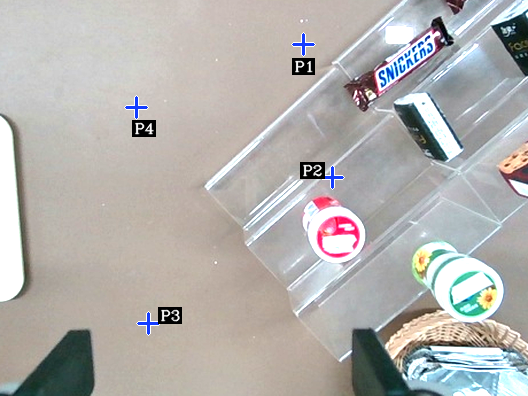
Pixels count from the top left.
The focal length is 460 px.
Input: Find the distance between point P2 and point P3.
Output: 32.2 cm or so.
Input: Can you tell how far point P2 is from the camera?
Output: Its depth is about 59.3 cm.
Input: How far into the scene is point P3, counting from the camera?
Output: Roughly 63.7 cm.
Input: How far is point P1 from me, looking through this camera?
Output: I'd estimate 56.9 cm.
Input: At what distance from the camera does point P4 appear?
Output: Close to 58.0 cm.
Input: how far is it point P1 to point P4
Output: The distance is about 22.8 cm.
